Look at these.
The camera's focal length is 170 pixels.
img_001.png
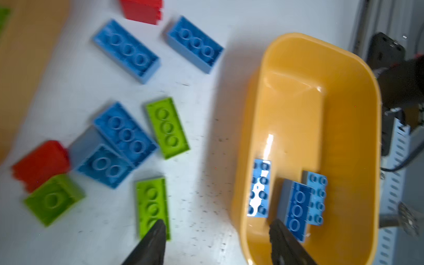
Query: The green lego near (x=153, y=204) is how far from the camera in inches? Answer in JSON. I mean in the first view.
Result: {"answer_in": 7.7}
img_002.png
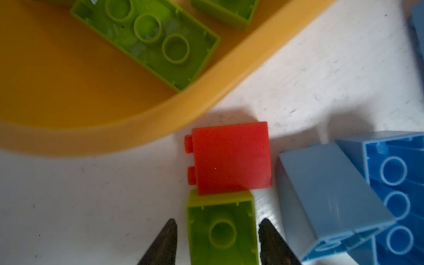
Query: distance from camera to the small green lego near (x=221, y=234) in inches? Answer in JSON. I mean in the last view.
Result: {"answer_in": 3.4}
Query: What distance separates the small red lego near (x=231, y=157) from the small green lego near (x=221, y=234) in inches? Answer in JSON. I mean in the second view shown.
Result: {"answer_in": 1.4}
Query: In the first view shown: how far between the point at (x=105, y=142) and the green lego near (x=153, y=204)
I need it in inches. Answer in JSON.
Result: {"answer_in": 3.1}
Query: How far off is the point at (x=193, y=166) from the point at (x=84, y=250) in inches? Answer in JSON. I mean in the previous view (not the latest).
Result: {"answer_in": 5.3}
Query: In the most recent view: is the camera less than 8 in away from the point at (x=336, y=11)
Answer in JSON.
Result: {"answer": true}
